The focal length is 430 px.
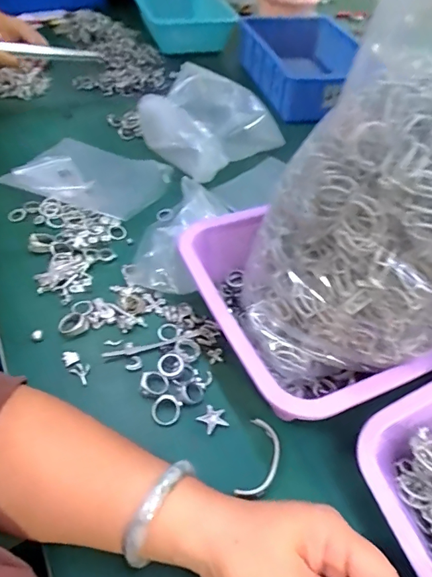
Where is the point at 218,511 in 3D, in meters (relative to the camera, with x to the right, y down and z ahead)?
(0.002, 0.131, 0.251)

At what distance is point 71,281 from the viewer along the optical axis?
452mm

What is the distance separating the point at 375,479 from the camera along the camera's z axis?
29.4cm

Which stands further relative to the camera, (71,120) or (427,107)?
(71,120)

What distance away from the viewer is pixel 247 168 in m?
0.639

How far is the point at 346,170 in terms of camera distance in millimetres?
258

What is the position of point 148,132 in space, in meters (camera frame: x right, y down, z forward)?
(-0.103, -0.239, 0.652)

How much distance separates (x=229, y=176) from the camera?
617 mm

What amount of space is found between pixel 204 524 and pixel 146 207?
39.8 cm

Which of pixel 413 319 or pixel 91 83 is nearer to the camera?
pixel 413 319

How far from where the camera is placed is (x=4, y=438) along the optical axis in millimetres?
269

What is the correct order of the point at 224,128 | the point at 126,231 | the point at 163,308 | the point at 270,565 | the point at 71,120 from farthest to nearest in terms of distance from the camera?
the point at 71,120, the point at 224,128, the point at 126,231, the point at 163,308, the point at 270,565

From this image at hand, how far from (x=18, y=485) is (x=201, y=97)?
552 mm

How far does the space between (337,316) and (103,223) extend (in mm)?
330

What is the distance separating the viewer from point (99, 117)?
2.502 ft

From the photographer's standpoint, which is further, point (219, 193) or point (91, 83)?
point (91, 83)

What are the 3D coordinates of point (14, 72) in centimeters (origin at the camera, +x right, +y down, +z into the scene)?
(-32.4, -34.6, 68.3)

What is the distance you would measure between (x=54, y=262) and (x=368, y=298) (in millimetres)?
333

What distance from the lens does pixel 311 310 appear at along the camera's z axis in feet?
1.020

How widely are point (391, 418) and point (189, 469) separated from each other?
0.505ft

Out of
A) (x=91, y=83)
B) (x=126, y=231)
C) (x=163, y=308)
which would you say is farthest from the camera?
(x=91, y=83)

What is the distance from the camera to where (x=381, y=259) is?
253mm

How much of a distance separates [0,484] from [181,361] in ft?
0.590
